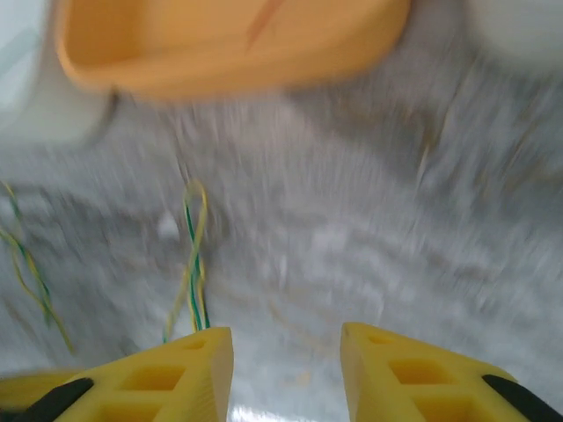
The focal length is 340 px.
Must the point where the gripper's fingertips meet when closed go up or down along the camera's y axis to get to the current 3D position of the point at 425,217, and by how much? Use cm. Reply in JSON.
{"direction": "up", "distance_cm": 3.2}

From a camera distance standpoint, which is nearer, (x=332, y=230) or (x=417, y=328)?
(x=417, y=328)

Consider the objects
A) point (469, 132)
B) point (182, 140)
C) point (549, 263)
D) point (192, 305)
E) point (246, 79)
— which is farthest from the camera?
point (182, 140)

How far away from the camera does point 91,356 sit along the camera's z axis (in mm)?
288

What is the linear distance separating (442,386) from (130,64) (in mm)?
314

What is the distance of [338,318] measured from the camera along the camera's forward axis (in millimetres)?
209

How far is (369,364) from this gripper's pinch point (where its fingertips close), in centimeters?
3.1

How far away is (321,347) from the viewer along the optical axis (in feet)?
0.690

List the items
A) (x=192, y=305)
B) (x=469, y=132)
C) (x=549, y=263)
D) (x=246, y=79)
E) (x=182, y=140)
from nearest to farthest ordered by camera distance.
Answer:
1. (x=549, y=263)
2. (x=469, y=132)
3. (x=246, y=79)
4. (x=192, y=305)
5. (x=182, y=140)

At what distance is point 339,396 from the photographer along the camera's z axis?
7.96 inches

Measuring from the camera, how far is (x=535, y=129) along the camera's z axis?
180mm

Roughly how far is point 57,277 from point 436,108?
34.6 cm

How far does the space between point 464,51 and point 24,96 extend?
298 mm

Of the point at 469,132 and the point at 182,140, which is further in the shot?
the point at 182,140

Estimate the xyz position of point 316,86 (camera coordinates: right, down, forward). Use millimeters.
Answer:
(23, -86, 236)

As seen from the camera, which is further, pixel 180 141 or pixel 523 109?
pixel 180 141

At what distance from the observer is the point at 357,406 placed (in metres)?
0.076

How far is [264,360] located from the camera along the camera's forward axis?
0.737ft

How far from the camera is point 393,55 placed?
21.7cm

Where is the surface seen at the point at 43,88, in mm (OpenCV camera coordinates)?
(-179, -92, 255)

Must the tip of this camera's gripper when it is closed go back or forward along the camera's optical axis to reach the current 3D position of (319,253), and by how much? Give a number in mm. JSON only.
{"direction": "forward", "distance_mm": 126}

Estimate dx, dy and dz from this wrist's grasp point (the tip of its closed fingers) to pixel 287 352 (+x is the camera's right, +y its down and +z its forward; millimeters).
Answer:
(2, 55, 126)

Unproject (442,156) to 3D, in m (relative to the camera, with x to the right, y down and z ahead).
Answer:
(0.092, -0.031, 0.197)

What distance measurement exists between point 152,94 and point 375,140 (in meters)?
0.161

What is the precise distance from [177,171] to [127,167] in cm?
5.8

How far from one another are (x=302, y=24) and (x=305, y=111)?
0.064m

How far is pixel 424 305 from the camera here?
19.1cm
